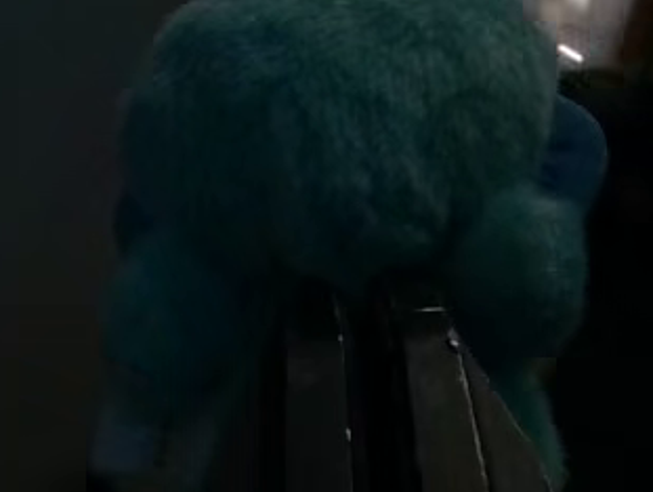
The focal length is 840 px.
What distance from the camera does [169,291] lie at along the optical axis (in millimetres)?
118

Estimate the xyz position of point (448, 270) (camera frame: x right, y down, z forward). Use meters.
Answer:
(0.016, 0.003, 0.110)

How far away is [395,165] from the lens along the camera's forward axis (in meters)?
0.104

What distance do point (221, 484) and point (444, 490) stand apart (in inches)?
0.80

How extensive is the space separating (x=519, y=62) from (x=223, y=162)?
0.044m

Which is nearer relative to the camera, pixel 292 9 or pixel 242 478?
pixel 242 478

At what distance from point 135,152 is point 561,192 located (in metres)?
0.062

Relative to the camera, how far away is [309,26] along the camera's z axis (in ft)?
0.367

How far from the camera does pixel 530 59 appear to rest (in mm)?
117

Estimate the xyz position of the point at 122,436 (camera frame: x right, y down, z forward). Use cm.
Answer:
(-3.2, 2.9, 13.0)

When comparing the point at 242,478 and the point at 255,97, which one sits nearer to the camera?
the point at 242,478

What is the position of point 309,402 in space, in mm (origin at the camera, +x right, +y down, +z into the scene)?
(-2, 15, 84)

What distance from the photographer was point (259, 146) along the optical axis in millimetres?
107

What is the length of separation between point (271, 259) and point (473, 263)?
0.026m

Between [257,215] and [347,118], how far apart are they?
0.057ft

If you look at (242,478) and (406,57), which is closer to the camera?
(242,478)

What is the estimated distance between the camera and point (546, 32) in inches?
4.91

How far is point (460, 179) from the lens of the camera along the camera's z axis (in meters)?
0.110

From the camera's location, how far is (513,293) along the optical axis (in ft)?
0.351

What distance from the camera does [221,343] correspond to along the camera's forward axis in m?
0.119
